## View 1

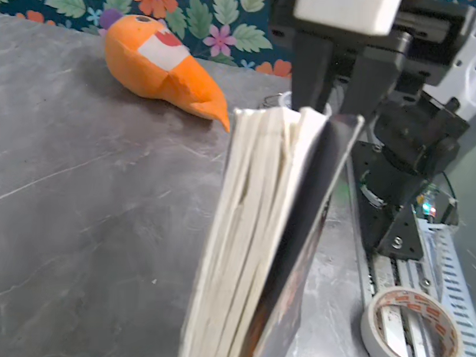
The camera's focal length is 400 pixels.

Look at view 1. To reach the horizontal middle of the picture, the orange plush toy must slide right.
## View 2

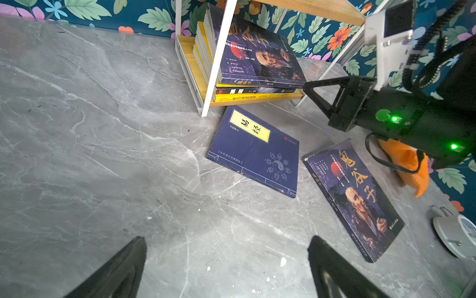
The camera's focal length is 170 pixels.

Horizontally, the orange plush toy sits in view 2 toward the right.
